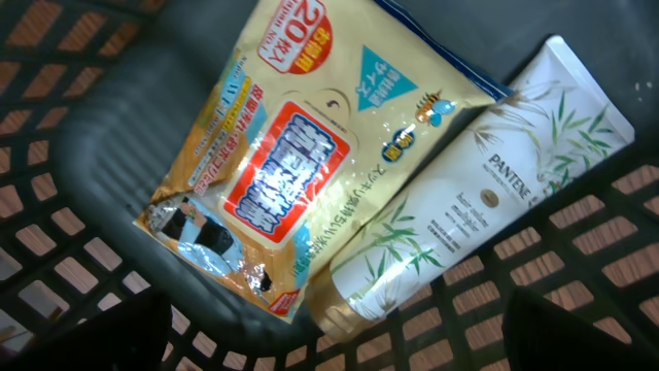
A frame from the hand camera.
gripper aim correction toward the Pantene tube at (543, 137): 4.6 inches to the right / 0.6 inches up
sideways and up-down gripper shift to the glossy packet at (342, 93): 0.3 inches to the right / 1.5 inches up
TCP to the Pantene tube along tool axis: 4.1 inches
axial distance tip to the glossy packet at (342, 93): 4.2 inches
